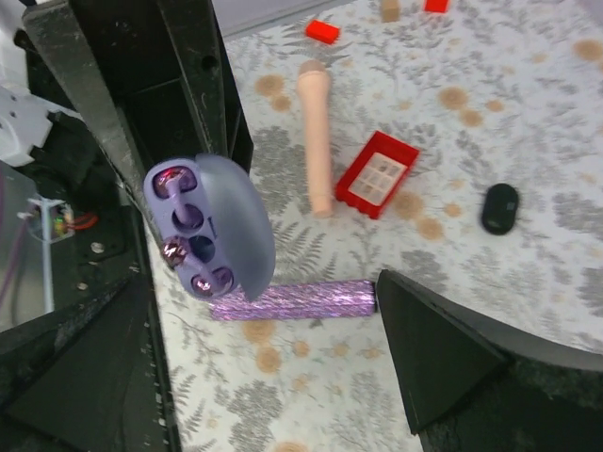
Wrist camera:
Taken left-right from the claw, the red box near (373, 178) is located 5.6 inches to the right.
Measured left/right from the fingertips, the black capsule sits 10.9 inches to the right.
The fingertips would come level with the black capsule after a forward move of 9.6 inches.
For the fingertips to be even with the red box near (373, 178), the arm must advance 12.3 inches.
